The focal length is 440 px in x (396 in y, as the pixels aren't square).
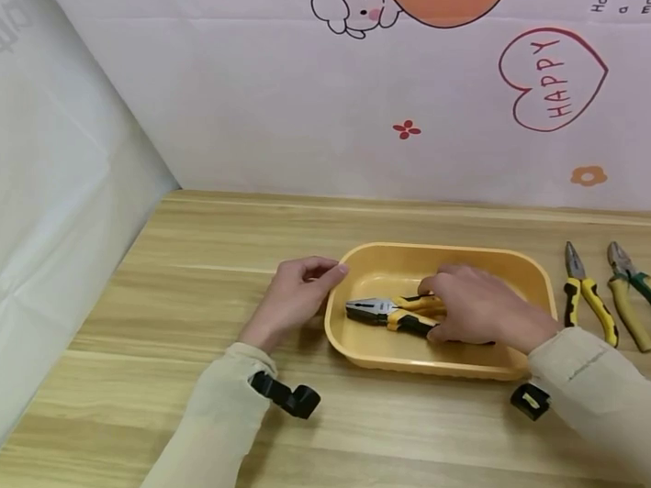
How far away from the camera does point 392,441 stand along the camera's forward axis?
1.468 feet

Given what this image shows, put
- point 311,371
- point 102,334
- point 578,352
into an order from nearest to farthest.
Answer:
point 578,352 → point 311,371 → point 102,334

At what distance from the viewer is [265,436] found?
46.9cm

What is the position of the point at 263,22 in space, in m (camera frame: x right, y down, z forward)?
(-0.063, -0.250, 0.442)

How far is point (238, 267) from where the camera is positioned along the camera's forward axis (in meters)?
0.624

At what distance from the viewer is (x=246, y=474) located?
1.480 feet

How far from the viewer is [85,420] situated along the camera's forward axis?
509mm

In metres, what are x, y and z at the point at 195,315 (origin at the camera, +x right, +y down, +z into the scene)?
(-0.163, 0.101, 0.586)

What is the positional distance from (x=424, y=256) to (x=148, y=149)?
44.2 centimetres

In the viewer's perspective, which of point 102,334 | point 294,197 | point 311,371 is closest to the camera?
point 311,371

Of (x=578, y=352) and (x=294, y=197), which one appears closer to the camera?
(x=578, y=352)

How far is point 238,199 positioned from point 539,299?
0.474m

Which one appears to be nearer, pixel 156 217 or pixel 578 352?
pixel 578 352

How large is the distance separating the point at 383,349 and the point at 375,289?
0.081m

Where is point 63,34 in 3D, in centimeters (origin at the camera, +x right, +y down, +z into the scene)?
(-28.3, -25.5, 50.3)

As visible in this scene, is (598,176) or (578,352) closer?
(578,352)

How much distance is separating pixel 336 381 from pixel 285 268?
5.90 inches

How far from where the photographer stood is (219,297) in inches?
23.69

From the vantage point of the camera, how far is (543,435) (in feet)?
1.402

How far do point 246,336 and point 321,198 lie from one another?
0.319 meters

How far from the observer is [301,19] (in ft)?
1.413

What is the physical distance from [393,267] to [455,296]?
169 millimetres

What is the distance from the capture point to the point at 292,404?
418 mm
